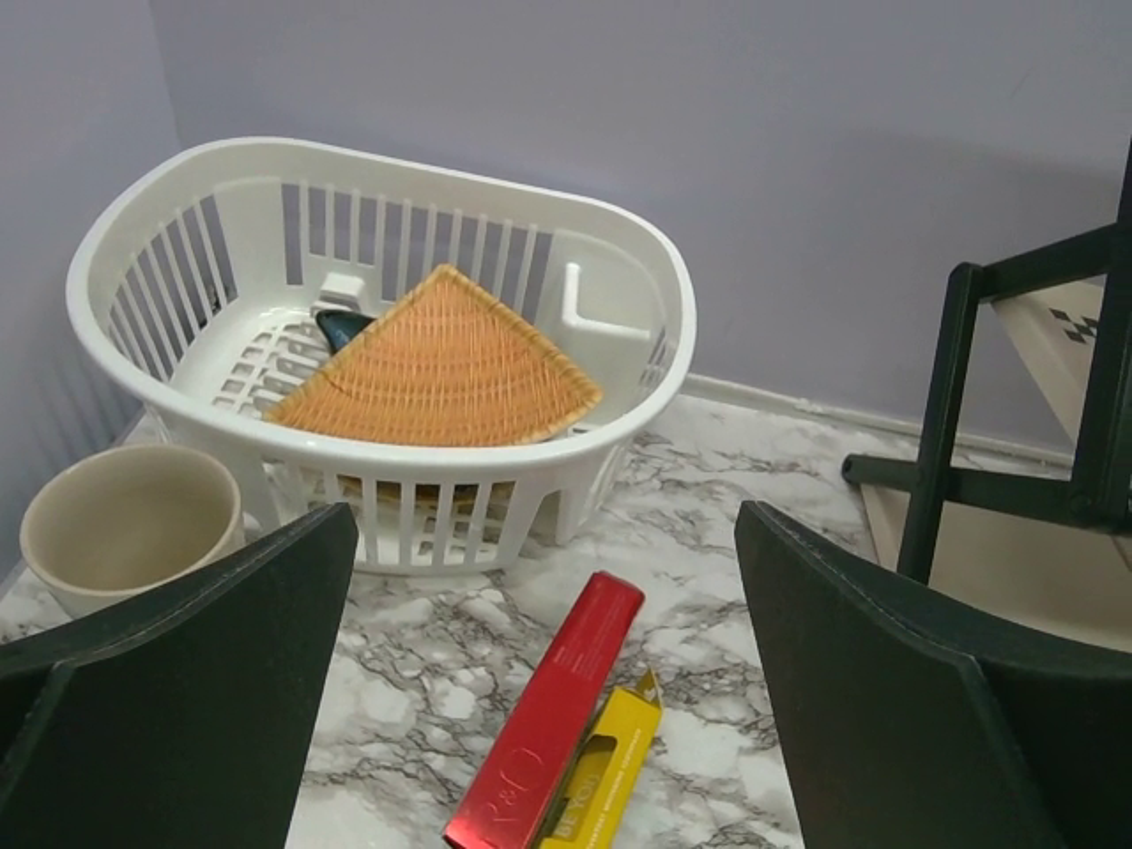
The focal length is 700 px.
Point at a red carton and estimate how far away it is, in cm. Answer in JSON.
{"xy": [501, 814], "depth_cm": 35.4}
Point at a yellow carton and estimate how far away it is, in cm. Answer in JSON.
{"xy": [598, 786], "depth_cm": 38.1}
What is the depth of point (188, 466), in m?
0.364
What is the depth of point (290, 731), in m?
0.117
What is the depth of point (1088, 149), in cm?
53.6
